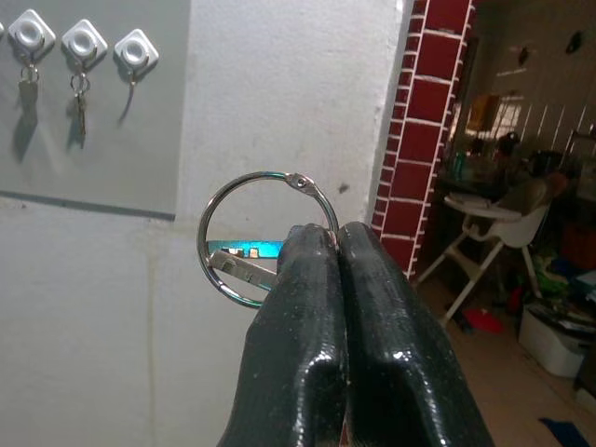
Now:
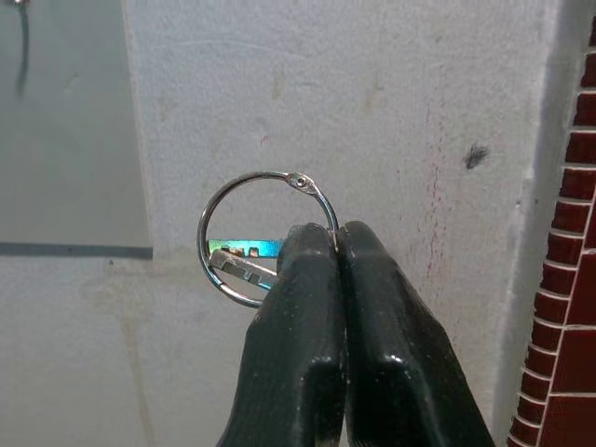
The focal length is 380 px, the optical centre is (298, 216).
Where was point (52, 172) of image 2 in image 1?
[127, 167]
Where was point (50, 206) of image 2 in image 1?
[120, 185]
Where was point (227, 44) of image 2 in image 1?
[233, 118]
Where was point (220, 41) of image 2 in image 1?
[230, 116]
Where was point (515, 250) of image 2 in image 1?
hidden
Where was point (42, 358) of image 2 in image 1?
[90, 276]
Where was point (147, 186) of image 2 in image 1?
[179, 181]
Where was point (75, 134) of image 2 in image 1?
[145, 149]
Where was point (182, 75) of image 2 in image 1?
[208, 129]
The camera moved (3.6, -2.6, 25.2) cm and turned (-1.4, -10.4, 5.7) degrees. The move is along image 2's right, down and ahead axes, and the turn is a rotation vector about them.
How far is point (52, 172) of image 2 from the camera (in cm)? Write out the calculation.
Match in image 1: (127, 167)
Lens distortion: small
With the camera's turn undone = (127, 167) rotated by (1.4, 10.4, -5.7) degrees = (200, 174)
Shift in x = 200 − 52 = 148 px
Pixels from centre = 200 − 298 = -98 px
Depth = (focal length × move right − pixels from centre × move ahead) / shift = (380 × 3.6 − (-98) × 25.2) / 148 = (1368 − (-2469.6)) / 148 = 3837.6 / 148 = 25.9 cm
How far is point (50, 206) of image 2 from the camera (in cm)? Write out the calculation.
Match in image 1: (120, 185)
Lens distortion: small
With the camera's turn undone = (120, 185) rotated by (1.4, 10.4, -5.7) degrees = (196, 191)
Shift in x = 196 − 50 = 146 px
Pixels from centre = 196 − 298 = -102 px
Depth = (focal length × move right − pixels from centre × move ahead) / shift = (380 × 3.6 − (-102) × 25.2) / 146 = (1368 − (-2570.4)) / 146 = 3938.4 / 146 = 27.0 cm
